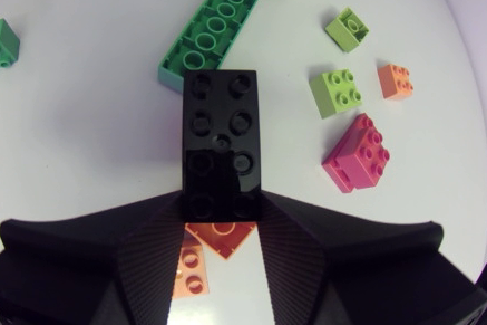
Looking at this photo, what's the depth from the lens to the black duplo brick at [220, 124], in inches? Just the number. 4.2
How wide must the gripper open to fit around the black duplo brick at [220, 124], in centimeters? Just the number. 3.2
